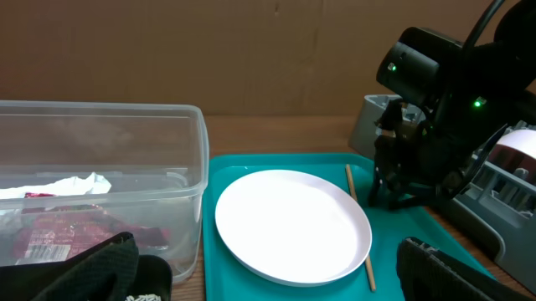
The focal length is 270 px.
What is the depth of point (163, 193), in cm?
21.3
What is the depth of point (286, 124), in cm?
61.2
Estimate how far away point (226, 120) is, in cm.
59.0
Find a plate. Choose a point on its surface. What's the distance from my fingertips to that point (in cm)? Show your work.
Where the fingertips would meet: pixel (265, 247), depth ≈ 9.5 cm
Plate: pixel (293, 225), depth ≈ 33.5 cm
Forward = object depth - fingertip depth = 33.5 - 9.5 = 24.0 cm
Right of the fingertips ≈ 3.2 cm
Down from the fingertips ≈ 5.7 cm
Distance = √(forward² + right² + down²) = √(24.0² + 3.2² + 5.7²) = 24.9 cm
